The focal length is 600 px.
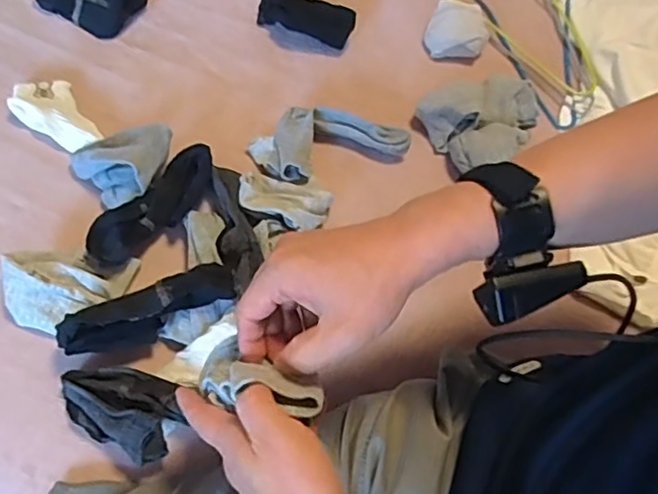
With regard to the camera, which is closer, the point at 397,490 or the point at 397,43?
the point at 397,490

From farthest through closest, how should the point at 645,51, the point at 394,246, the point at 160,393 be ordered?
1. the point at 645,51
2. the point at 160,393
3. the point at 394,246

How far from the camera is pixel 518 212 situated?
0.391 meters

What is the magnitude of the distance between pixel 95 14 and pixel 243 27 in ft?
0.632

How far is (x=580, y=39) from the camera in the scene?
31.62 inches

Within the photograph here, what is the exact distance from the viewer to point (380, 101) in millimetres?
746

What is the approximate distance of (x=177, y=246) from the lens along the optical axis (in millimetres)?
631

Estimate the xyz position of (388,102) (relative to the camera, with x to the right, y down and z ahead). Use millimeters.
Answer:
(74, -181, 747)

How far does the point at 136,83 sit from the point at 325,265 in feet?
1.533

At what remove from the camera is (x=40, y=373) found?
56.2 cm

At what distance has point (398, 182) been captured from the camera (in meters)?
0.708

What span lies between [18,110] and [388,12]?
19.66 inches

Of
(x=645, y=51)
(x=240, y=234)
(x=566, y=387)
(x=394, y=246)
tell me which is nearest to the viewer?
(x=394, y=246)

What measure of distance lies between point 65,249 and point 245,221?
18.9 centimetres

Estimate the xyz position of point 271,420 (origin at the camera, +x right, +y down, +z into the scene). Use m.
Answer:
(-0.035, 0.103, 0.368)

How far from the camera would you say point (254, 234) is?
608 millimetres

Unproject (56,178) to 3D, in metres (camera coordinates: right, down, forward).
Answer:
(-0.302, -0.076, 0.645)

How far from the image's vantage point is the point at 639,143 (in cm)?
39.4

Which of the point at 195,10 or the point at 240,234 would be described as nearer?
the point at 240,234

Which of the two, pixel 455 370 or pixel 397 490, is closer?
pixel 397 490

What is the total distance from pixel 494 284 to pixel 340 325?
0.356ft

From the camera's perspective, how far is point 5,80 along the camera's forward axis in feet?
2.276

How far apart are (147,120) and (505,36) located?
0.482m
